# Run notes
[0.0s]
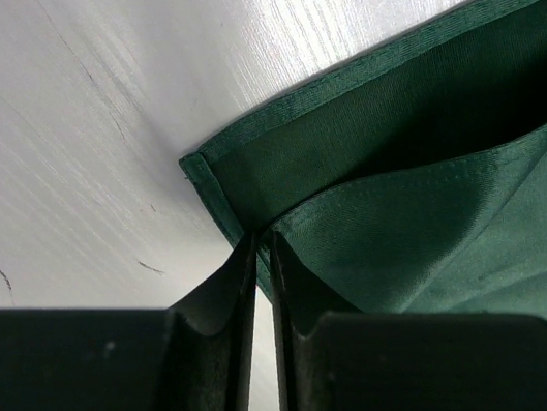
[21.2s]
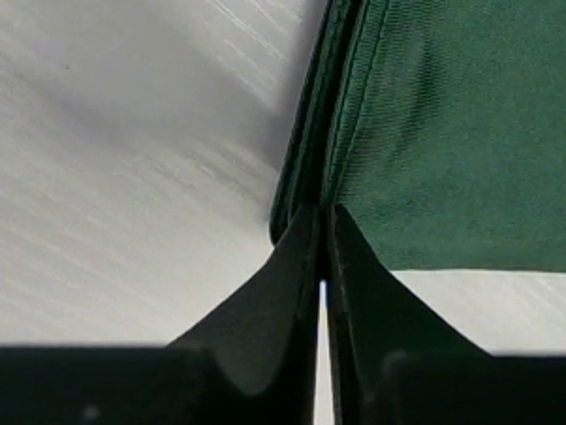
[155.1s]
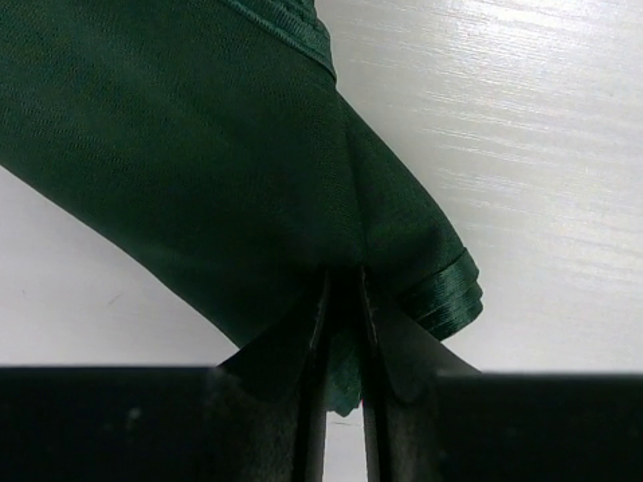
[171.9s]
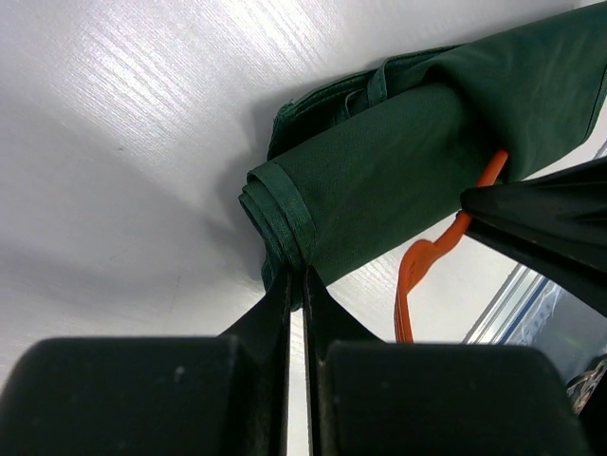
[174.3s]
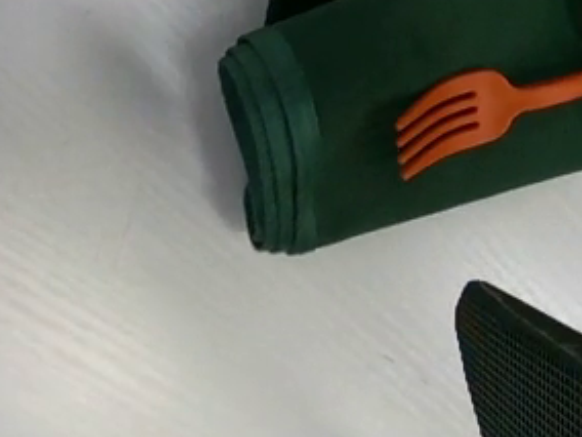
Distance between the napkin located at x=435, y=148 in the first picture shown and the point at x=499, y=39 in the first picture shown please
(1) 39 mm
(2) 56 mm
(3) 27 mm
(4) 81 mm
(1) 39 mm
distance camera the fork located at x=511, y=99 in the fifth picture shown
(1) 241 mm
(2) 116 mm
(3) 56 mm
(1) 241 mm
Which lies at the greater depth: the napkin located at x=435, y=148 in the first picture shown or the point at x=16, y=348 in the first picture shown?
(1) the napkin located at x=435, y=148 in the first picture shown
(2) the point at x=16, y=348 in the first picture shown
(1) the napkin located at x=435, y=148 in the first picture shown
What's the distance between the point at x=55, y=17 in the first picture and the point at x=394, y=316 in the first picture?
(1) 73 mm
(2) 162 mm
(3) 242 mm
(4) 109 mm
(4) 109 mm
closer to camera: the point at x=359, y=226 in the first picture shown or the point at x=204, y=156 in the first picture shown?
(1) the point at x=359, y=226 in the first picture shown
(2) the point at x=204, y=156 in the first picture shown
(2) the point at x=204, y=156 in the first picture shown
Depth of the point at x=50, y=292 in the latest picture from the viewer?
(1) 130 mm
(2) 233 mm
(2) 233 mm
